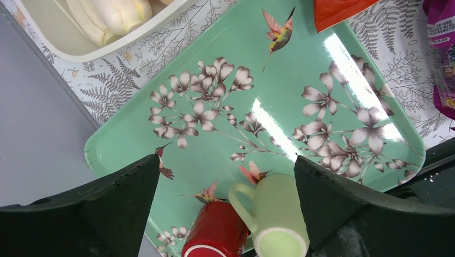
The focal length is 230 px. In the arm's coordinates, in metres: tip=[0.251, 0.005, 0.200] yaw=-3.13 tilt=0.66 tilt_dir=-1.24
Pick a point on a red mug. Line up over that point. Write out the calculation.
Red mug: pixel (218, 234)
Where the gripper would land: (257, 112)
Offset right in the image ≈ -0.041 m
Offset up in the image ≈ -0.161 m
Image right, in the arm's axes = (cos(yaw), sin(yaw)) = (cos(-3.13), sin(-3.13)) = (-1.000, -0.012)
Image up, in the arm's axes = (-sin(yaw), cos(yaw)) = (0.012, -1.000)
Move = offset right · image right + offset up · image up = -0.041 · (-1.000, -0.012) + (-0.161) · (0.012, -1.000) = (0.039, 0.161) m
New position = tip + move = (0.251, 0.005) + (0.039, 0.161) = (0.290, 0.166) m
Distance to move = √(0.039² + 0.161²) = 0.166 m
Already lined up (within 0.02 m)? 0.166 ≥ 0.02, so no
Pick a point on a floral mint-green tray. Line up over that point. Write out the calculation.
Floral mint-green tray: pixel (237, 115)
Where the gripper would land: (257, 112)
Offset right in the image ≈ -0.028 m
Offset up in the image ≈ -0.006 m
Image right, in the arm's axes = (cos(yaw), sin(yaw)) = (cos(-3.13), sin(-3.13)) = (-1.000, -0.012)
Image up, in the arm's axes = (-sin(yaw), cos(yaw)) = (0.012, -1.000)
Move = offset right · image right + offset up · image up = -0.028 · (-1.000, -0.012) + (-0.006) · (0.012, -1.000) = (0.028, 0.006) m
New position = tip + move = (0.251, 0.005) + (0.028, 0.006) = (0.279, 0.011) m
Distance to move = √(0.028² + 0.006²) = 0.029 m
Already lined up (within 0.02 m)? 0.029 ≥ 0.02, so no
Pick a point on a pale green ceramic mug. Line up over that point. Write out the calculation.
Pale green ceramic mug: pixel (273, 220)
Where the gripper would land: (257, 112)
Offset right in the image ≈ 0.033 m
Offset up in the image ≈ -0.108 m
Image right, in the arm's axes = (cos(yaw), sin(yaw)) = (cos(-3.13), sin(-3.13)) = (-1.000, -0.012)
Image up, in the arm's axes = (-sin(yaw), cos(yaw)) = (0.012, -1.000)
Move = offset right · image right + offset up · image up = 0.033 · (-1.000, -0.012) + (-0.108) · (0.012, -1.000) = (-0.034, 0.108) m
New position = tip + move = (0.251, 0.005) + (-0.034, 0.108) = (0.217, 0.113) m
Distance to move = √((-0.034)² + 0.108²) = 0.113 m
Already lined up (within 0.02 m)? 0.113 ≥ 0.02, so no
